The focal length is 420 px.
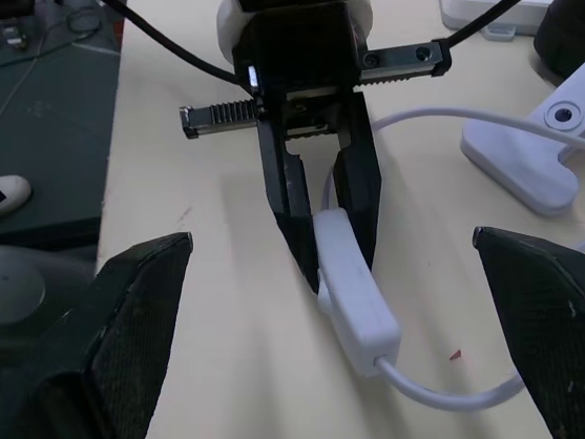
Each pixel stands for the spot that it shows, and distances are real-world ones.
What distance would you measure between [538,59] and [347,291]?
30.5 centimetres

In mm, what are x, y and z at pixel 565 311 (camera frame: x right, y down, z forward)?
(46, 15, 69)

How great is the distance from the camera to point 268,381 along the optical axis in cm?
18.6

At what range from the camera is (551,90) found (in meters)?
0.302

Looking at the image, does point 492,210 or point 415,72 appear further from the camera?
point 492,210

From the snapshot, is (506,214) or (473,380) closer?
(473,380)

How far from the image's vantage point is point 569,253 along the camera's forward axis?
0.247ft

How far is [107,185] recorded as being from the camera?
241 millimetres

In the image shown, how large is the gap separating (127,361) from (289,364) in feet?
0.441

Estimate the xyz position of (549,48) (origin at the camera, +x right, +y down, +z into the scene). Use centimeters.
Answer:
(19.0, -12.6, 29.8)

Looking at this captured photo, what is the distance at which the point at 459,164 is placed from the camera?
26.0cm

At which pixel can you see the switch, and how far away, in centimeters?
(352, 296), 12.4 centimeters

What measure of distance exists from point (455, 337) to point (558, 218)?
106mm

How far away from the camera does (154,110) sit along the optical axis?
27.6 centimetres

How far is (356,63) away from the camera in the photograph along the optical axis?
15.2cm

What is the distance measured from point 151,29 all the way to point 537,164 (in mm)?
236

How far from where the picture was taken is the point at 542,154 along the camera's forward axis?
24.0cm

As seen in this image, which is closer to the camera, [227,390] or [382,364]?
[382,364]
